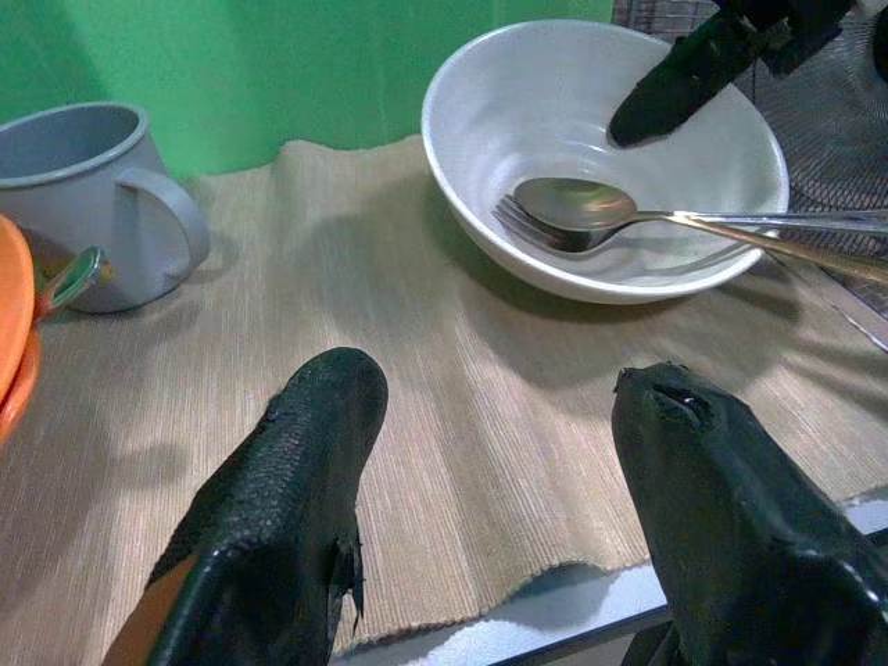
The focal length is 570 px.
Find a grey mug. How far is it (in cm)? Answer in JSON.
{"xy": [85, 181], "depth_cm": 22.4}
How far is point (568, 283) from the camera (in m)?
0.212
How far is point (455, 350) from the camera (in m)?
0.249
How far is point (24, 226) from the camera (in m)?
0.229
